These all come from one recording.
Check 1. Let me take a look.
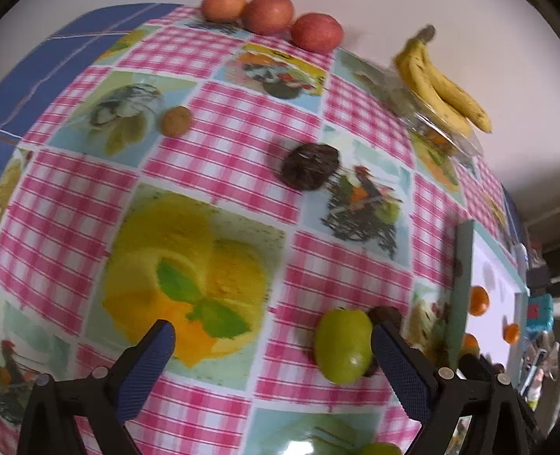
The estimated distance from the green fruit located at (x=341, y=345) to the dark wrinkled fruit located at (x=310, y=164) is 11.7 centimetres.
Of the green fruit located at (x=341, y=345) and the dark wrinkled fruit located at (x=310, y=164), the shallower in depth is the green fruit.
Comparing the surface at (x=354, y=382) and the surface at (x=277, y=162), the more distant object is the surface at (x=277, y=162).
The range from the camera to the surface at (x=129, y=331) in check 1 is 11.5 centimetres.
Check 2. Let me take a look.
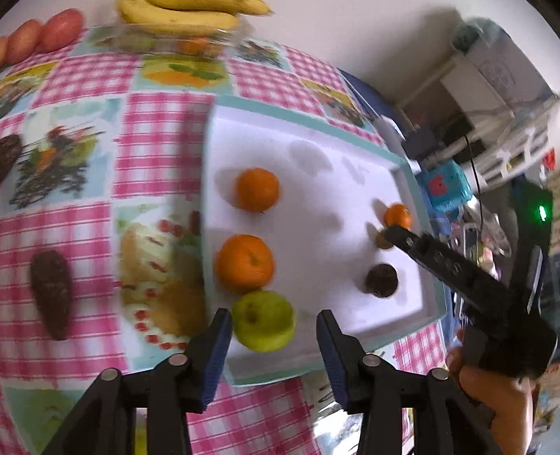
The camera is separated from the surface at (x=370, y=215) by 26.5 centimetres.
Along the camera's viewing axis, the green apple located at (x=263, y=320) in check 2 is 12.7 centimetres out.
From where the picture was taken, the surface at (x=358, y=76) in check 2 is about 49.0 centimetres away.
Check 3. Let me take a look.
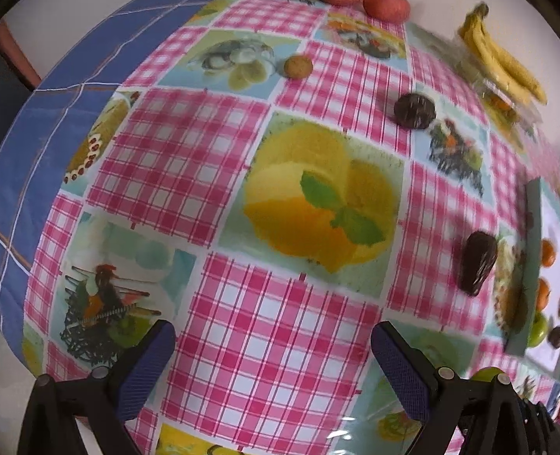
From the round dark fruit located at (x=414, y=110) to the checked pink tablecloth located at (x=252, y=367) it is 22.6 centimetres.
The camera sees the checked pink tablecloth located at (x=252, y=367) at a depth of 12.7 centimetres.
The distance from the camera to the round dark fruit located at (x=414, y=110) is 15.6 centimetres.
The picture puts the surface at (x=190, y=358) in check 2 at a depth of 7.2 centimetres.
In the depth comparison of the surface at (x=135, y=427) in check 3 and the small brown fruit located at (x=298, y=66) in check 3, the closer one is the surface at (x=135, y=427) in check 3.
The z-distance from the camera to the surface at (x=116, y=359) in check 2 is 10.7 centimetres.
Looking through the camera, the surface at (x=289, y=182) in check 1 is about 17.3 centimetres away.
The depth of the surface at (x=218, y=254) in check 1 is 15.0 centimetres.
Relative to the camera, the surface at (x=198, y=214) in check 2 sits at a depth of 17.2 centimetres.
